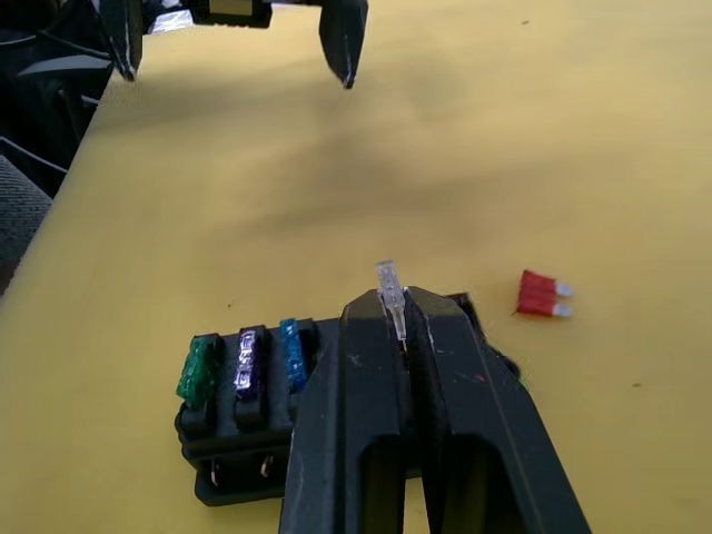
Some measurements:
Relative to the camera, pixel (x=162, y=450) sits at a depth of 6.0 inches.
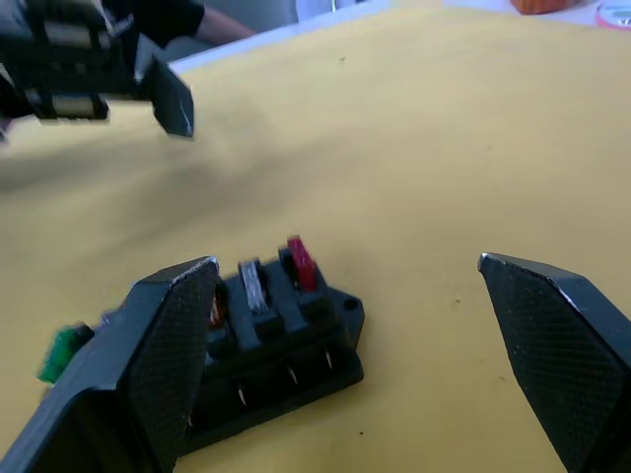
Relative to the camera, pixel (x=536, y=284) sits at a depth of 3.1 inches.
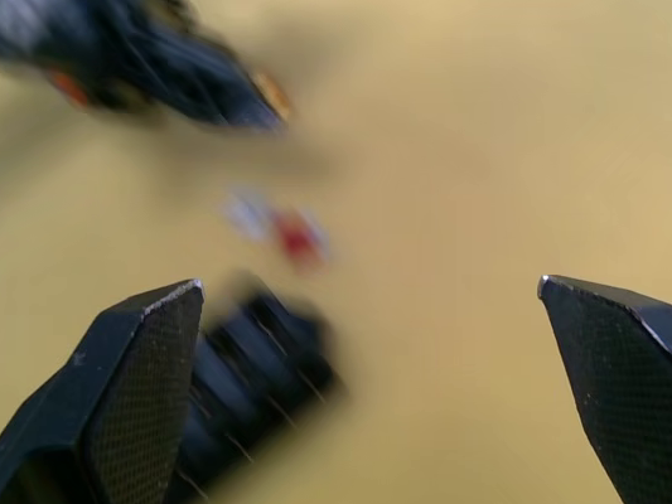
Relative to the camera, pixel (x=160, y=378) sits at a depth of 3.1 inches.
